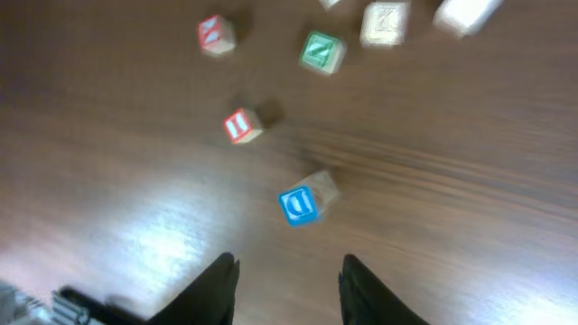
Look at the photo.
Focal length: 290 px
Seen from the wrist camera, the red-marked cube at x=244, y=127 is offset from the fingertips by 5 centimeters to the left.
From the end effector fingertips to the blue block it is 15 centimeters.
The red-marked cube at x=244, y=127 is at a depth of 34 centimeters.
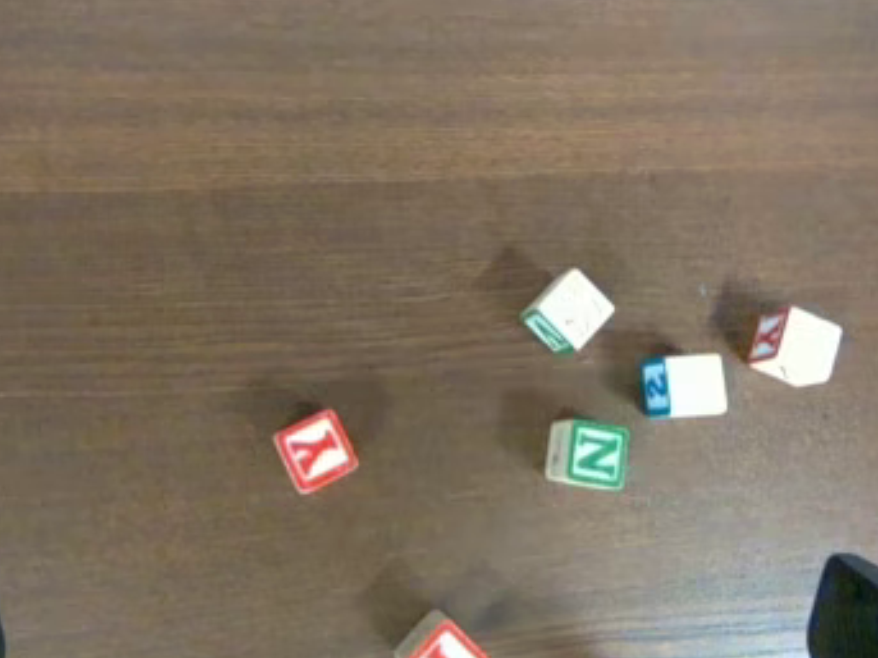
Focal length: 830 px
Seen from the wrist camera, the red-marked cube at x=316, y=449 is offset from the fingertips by 4 centimeters to the left.
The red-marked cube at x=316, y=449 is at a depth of 38 centimeters.
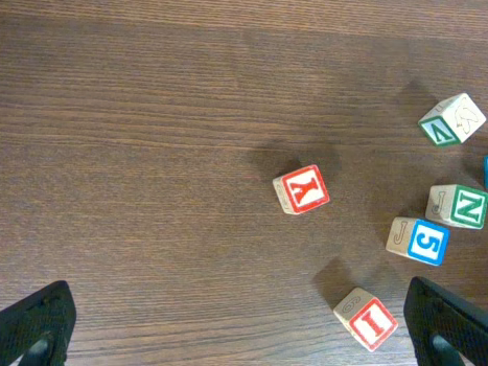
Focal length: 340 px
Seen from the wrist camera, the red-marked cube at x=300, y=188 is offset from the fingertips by 4 centimeters to the right.
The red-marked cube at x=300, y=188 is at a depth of 25 centimeters.
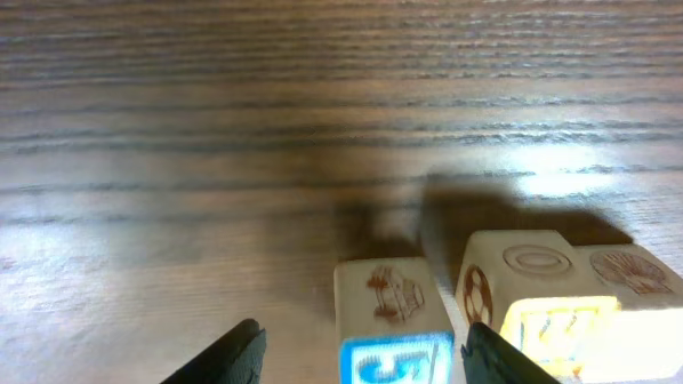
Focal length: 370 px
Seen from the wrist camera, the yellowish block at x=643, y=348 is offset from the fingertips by 8 centimeters to the right.
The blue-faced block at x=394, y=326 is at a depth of 9 centimeters.
